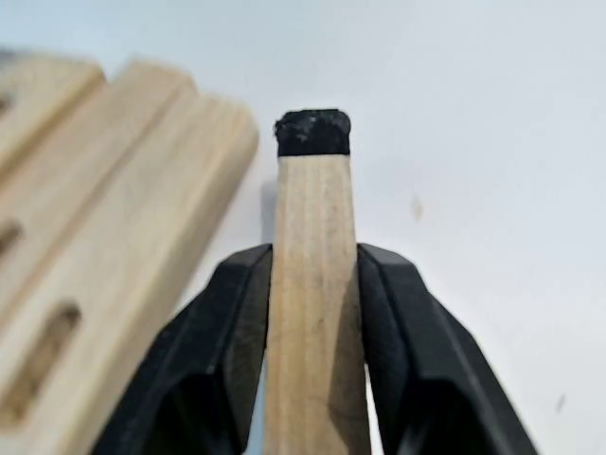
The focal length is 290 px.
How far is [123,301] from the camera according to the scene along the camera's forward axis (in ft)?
0.290

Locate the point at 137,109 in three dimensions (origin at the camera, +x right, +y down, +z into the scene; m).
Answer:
(-0.077, -0.060, 0.130)

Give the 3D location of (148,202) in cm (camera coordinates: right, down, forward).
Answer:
(-5.9, -1.4, 10.6)

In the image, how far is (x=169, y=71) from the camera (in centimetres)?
14.4

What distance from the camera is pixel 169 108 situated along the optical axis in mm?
131

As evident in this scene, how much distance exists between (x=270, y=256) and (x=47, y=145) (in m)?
0.108

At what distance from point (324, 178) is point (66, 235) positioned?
0.092 metres

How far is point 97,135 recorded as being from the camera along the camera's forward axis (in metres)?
0.122

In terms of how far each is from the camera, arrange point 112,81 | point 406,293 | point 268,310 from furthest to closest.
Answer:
point 112,81 > point 268,310 > point 406,293

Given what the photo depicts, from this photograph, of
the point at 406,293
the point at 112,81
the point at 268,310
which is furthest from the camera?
the point at 112,81

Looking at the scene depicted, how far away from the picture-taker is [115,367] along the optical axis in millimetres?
83

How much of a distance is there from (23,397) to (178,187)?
0.255 ft

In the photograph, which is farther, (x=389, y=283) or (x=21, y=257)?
(x=21, y=257)

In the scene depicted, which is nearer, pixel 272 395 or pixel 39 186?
pixel 272 395

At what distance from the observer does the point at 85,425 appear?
0.079 meters

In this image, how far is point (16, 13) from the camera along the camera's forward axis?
0.759 ft

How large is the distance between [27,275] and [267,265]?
3.05 inches

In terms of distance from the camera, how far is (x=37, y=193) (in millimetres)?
106

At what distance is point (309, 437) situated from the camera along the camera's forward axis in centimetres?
7.2

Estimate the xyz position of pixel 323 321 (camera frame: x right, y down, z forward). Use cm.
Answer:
(0.5, 2.3, 8.3)

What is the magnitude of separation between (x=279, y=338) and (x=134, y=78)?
0.144m

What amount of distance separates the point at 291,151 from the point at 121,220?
0.219ft
